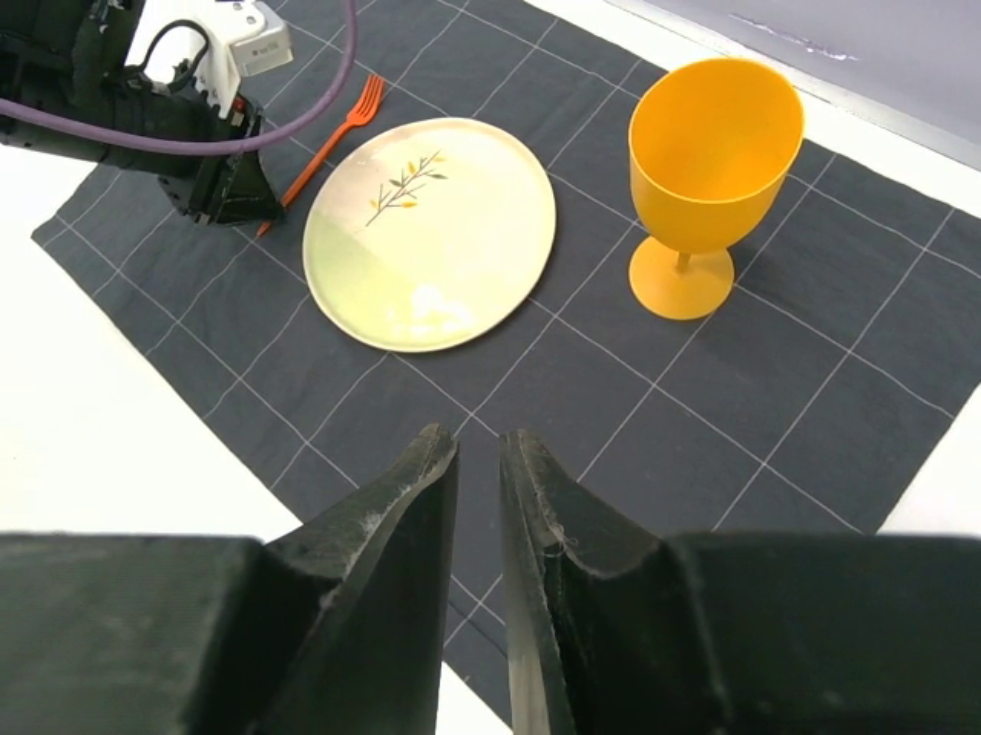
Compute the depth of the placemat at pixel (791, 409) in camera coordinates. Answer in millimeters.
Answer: Estimated at 399 millimeters.
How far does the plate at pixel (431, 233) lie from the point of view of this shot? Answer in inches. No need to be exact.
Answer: The depth is 19 inches.
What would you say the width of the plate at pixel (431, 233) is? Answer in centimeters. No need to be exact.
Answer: Maybe 21 centimeters.
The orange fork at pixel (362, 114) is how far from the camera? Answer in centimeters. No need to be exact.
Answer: About 54 centimeters from the camera.
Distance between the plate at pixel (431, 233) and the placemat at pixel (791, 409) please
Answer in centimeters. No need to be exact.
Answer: Close to 30 centimeters.
